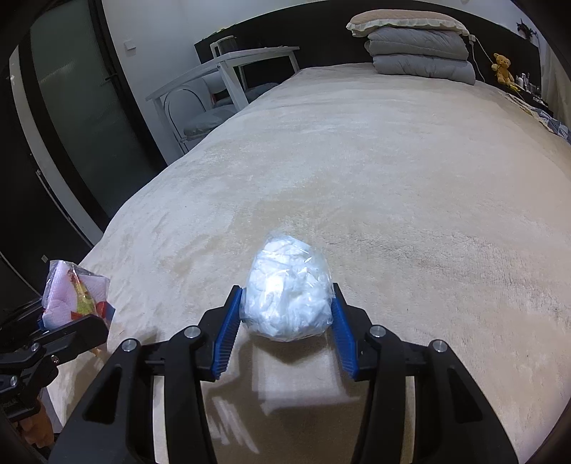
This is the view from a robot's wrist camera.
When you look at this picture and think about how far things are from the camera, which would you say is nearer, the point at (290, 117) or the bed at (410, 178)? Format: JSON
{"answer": "bed at (410, 178)"}
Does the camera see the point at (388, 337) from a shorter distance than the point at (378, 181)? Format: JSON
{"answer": true}
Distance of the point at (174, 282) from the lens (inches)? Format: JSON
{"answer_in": 6.9}
